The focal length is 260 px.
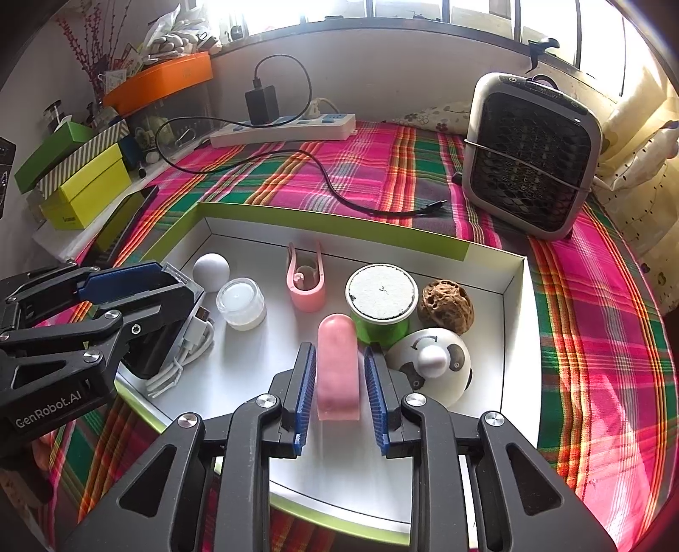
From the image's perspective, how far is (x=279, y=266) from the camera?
0.176 meters

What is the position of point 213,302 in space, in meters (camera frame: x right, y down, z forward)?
(-0.083, 0.011, 0.160)

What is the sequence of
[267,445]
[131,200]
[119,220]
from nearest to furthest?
[267,445] → [119,220] → [131,200]

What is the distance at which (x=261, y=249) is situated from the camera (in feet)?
0.620

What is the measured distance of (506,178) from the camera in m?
0.168

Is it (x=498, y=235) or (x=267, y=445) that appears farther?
(x=498, y=235)

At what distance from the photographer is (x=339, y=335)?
113 millimetres

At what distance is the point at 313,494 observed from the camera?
8.8cm

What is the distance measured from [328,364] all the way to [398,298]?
42 mm

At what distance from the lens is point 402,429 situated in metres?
0.068

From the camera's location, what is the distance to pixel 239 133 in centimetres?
36.2

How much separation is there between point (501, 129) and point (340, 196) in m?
0.153

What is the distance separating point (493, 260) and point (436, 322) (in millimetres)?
55

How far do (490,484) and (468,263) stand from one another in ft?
0.405

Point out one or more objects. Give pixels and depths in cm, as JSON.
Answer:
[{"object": "green cup", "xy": [380, 304], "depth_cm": 11.4}, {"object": "pink case", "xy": [338, 365], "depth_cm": 10.6}, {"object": "white tray", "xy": [516, 323], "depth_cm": 11.7}]

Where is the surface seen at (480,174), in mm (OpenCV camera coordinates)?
(120, -93, 182)

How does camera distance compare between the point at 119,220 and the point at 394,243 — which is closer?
the point at 394,243

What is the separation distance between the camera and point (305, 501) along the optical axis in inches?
3.37
